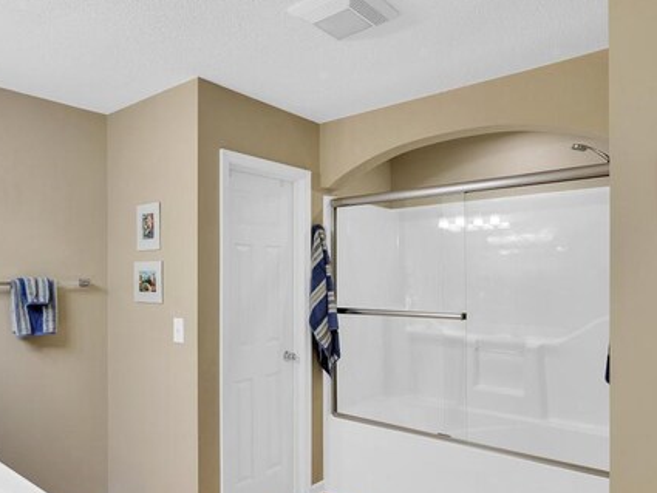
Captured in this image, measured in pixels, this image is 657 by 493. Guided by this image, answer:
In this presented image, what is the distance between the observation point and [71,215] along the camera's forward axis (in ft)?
9.67

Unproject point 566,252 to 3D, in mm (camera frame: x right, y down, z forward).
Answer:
(1288, 38, 2804)

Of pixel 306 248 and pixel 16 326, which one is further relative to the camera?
pixel 306 248

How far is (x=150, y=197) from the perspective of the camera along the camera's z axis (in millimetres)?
2848

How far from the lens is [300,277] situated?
3261 millimetres

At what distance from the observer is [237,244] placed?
9.63 feet

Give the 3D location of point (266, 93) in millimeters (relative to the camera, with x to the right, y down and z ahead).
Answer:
(-346, -847, 2863)

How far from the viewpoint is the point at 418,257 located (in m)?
3.22

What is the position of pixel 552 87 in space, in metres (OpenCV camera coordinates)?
(1.07, -0.75, 2.50)

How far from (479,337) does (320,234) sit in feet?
3.82

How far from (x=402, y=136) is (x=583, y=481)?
1999mm

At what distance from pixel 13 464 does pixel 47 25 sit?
2.20m

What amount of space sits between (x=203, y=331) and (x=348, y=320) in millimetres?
1146

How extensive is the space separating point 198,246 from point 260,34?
1.05 metres

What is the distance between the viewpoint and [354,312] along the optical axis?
3375 mm

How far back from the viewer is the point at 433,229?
316 centimetres

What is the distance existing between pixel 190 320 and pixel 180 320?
0.09m

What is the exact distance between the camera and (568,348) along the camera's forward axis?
285cm

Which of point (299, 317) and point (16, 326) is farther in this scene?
point (299, 317)

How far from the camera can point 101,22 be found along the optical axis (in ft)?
6.71

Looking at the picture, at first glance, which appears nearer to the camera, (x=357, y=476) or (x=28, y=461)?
(x=28, y=461)
